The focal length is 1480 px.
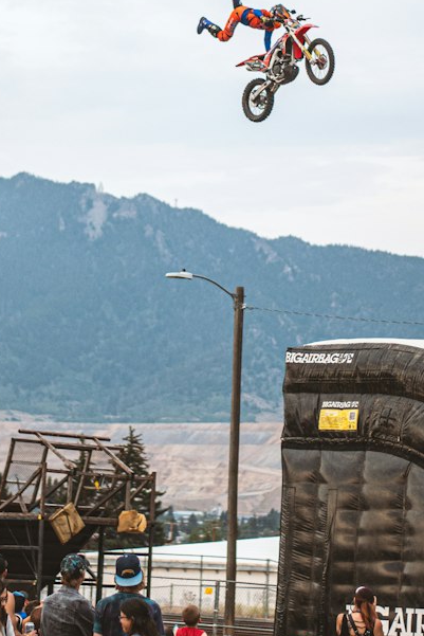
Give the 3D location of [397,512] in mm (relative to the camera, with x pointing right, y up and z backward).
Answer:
(2257, -2362, -18184)

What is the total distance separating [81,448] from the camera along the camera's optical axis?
1151 inches

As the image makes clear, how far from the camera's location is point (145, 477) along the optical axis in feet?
100

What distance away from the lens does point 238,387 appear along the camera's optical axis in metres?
31.4

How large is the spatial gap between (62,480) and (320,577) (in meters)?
12.4

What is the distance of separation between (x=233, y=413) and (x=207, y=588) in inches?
313

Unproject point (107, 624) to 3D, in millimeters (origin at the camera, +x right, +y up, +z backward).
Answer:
(-849, -2508, -12532)

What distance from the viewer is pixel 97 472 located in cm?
3118

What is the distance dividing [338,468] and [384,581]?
155cm

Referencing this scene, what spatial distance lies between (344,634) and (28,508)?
1465 cm

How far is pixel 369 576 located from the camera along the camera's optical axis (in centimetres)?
1831

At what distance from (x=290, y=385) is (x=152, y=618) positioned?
8222mm

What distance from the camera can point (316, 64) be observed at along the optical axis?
1954cm

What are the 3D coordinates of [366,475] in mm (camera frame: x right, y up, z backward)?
(1924, -1953, -18563)

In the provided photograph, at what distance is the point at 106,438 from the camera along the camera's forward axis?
102 feet

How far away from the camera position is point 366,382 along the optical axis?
1881cm

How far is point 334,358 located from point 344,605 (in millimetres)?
3109

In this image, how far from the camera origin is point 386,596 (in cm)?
1809
